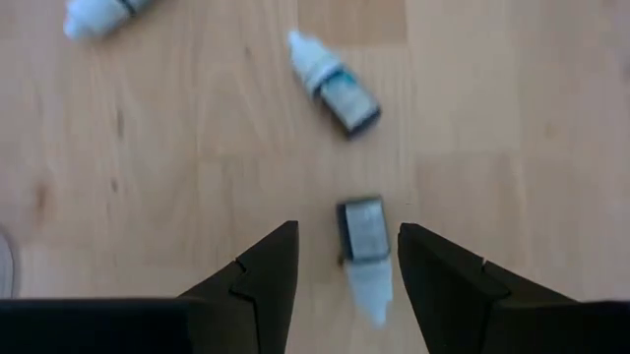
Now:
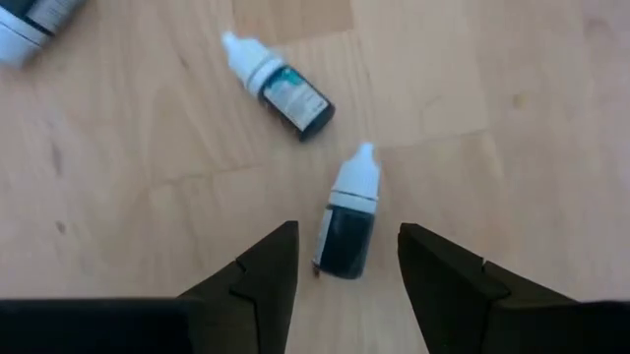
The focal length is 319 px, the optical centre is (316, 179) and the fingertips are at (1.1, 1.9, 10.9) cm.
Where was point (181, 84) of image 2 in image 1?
[242, 71]
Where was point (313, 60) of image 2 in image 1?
[365, 67]
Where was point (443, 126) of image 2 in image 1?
[475, 142]
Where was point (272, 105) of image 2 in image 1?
[325, 103]
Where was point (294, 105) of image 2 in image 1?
[347, 106]
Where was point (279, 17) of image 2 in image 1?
[339, 23]
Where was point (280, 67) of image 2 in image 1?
[338, 69]
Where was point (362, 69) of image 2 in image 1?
[409, 82]
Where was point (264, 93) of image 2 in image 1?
[321, 91]
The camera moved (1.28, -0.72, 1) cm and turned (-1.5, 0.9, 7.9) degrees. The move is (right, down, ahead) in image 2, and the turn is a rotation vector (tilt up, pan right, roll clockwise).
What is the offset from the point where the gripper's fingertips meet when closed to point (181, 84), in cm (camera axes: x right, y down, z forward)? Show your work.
Same point in image 1: (242, 71)
Lens distortion: small
Corrected for the turn = (242, 71) rotated by (1.5, -0.9, -7.9) degrees = (221, 73)
Disparity in x = 221 - 181 = 40 px
Pixels from centre = 221 - 316 = -95 px
Depth = (focal length · move right - pixels from centre · move ahead) / disparity = (319 · 1.28 - (-95) · 1) / 40 = (408.32 - (-95)) / 40 = 503.32 / 40 = 12.6 cm
Right of the camera = (x - centre x) · depth / focal length = (181 - 316) · 12.6 / 319 = -5.3 cm
Down from the camera = (y - centre y) · depth / focal length = (84 - 179) · 12.6 / 319 = -3.8 cm
From the fingertips = (right, down, depth) - fingertips = (-5.3, -3.8, 12.6) - (1.1, 1.9, 10.9) = (-6.4, -5.7, 1.7) cm
Between the fingers? no
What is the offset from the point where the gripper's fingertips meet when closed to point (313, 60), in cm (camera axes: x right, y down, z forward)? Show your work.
Same point in image 1: (365, 67)
Lens distortion: small
Corrected for the turn = (365, 67) rotated by (1.5, -0.9, -7.9) degrees = (344, 52)
Disparity in x = 344 - 313 = 31 px
Pixels from centre = 344 - 316 = 28 px
Depth = (focal length · move right - pixels from centre · move ahead) / disparity = (319 · 1.28 - 28 · 1) / 31 = (408.32 - 28) / 31 = 380.32 / 31 = 12.3 cm
Right of the camera = (x - centre x) · depth / focal length = (313 - 316) · 12.3 / 319 = -0.1 cm
Down from the camera = (y - centre y) · depth / focal length = (60 - 179) · 12.3 / 319 = -4.6 cm
From the fingertips = (right, down, depth) - fingertips = (-0.1, -4.6, 12.3) - (1.1, 1.9, 10.9) = (-1.2, -6.5, 1.4) cm
Between the fingers? no
